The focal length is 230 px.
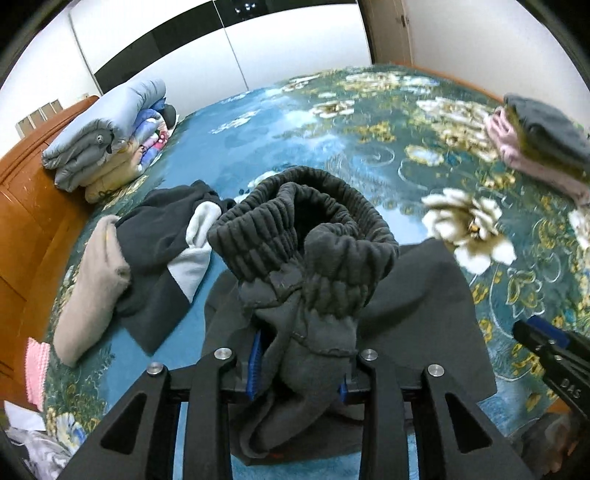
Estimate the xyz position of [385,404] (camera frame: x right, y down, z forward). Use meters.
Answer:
(0.027, 0.044, 0.051)

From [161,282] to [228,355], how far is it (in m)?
0.275

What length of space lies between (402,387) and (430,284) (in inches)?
5.89

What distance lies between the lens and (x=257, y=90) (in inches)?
43.18

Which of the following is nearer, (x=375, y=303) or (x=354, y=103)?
(x=375, y=303)

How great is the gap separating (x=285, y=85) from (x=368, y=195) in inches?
42.96

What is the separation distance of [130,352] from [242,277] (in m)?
0.353

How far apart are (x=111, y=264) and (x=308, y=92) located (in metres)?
0.957

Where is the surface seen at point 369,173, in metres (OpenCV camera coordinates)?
(0.137, -0.144, 0.375)

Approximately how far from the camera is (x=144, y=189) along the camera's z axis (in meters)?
0.661

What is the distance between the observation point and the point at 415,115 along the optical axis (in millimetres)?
481

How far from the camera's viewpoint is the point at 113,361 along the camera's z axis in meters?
0.281

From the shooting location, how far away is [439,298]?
0.175 m

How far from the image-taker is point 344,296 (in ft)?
0.279

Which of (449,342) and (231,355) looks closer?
(231,355)

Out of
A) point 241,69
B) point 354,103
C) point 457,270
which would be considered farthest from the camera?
point 241,69

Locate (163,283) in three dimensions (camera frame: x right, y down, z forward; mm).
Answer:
(-189, 43, 290)

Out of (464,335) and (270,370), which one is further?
(464,335)

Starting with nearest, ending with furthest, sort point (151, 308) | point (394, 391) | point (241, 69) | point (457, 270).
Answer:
point (394, 391) → point (457, 270) → point (151, 308) → point (241, 69)

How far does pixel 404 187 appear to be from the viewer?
1.084 feet

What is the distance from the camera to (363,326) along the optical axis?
17.4cm

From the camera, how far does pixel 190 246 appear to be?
307mm

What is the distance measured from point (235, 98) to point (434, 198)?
1.296 metres
